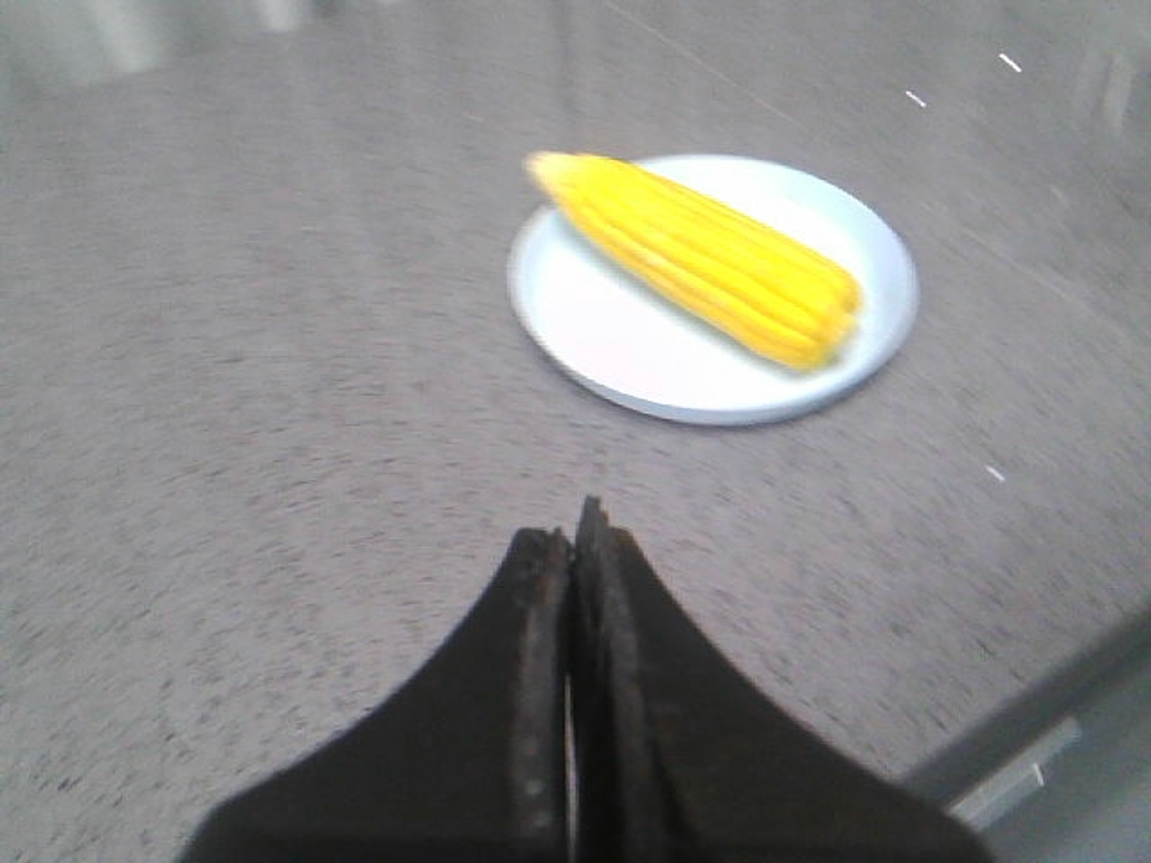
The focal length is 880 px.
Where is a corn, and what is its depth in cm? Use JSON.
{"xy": [785, 301], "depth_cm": 36.7}
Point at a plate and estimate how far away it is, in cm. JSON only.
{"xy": [614, 333], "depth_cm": 41.0}
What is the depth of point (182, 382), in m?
0.41
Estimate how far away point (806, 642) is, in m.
0.30
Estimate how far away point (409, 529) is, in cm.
34.6
